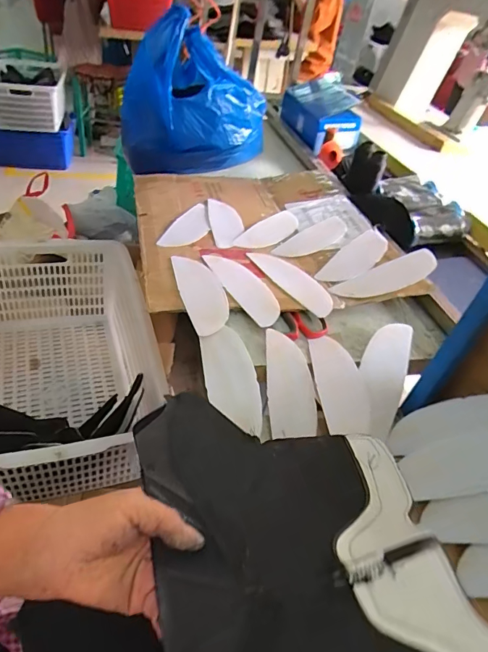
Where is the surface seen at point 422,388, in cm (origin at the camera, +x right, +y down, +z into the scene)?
(25.2, 9.0, 63.4)

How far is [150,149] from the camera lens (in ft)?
3.447

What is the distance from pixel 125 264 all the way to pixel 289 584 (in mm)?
944

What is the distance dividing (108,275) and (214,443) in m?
0.842

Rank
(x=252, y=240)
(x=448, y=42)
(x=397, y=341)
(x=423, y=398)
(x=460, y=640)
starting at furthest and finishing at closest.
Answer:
(x=448, y=42)
(x=252, y=240)
(x=397, y=341)
(x=423, y=398)
(x=460, y=640)

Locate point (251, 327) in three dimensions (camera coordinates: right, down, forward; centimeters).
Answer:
(1.0, 0.3, 68.4)

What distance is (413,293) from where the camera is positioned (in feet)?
2.510

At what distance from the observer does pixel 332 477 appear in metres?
0.363

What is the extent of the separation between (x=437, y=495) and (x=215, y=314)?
1.228 ft

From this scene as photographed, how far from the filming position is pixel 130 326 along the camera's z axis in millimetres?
1167

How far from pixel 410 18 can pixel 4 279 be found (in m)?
1.767

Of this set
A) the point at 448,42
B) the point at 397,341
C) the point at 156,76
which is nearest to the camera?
the point at 397,341

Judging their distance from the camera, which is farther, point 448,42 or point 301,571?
point 448,42

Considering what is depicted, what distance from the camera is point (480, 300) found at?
1.812 feet

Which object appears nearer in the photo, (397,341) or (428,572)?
(428,572)

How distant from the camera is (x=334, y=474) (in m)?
0.366

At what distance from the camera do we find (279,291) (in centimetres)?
74.7

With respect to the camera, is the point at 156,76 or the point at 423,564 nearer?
the point at 423,564

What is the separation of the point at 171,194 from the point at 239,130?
0.248m

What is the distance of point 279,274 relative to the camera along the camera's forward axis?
2.590ft

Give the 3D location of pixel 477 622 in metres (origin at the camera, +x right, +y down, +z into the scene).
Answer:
(0.136, 0.174, 0.258)

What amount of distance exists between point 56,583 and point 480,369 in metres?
0.554

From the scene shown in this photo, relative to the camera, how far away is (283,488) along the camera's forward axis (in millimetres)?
344
